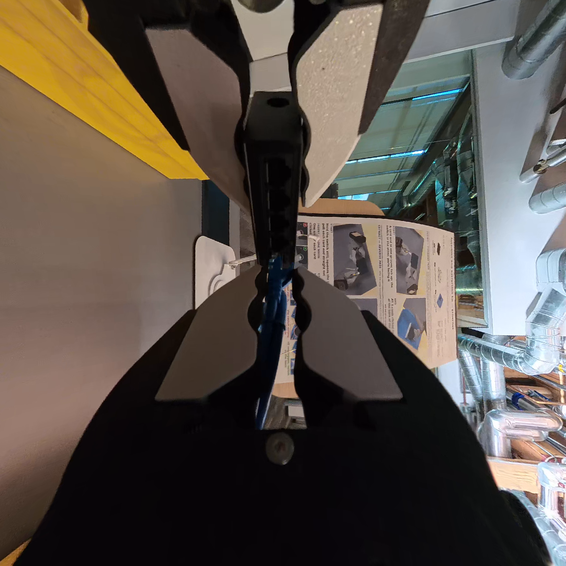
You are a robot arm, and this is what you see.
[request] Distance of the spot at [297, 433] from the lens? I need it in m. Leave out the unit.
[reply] 0.05
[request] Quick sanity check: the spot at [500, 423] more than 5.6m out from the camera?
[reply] Nope
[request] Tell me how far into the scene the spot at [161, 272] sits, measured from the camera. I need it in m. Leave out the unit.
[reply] 0.35
